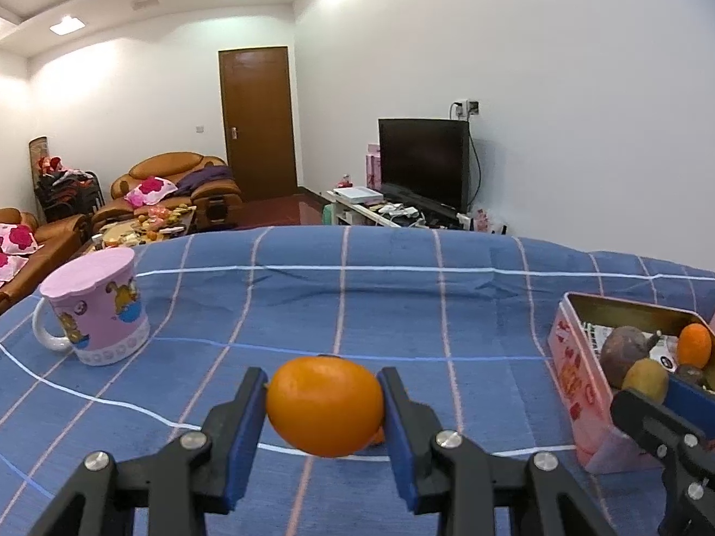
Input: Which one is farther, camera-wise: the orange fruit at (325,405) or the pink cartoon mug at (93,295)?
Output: The pink cartoon mug is farther.
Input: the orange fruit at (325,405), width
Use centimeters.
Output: roughly 3.7 centimeters
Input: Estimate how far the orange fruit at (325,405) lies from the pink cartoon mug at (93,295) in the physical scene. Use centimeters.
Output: Looks like 23.3 centimeters.
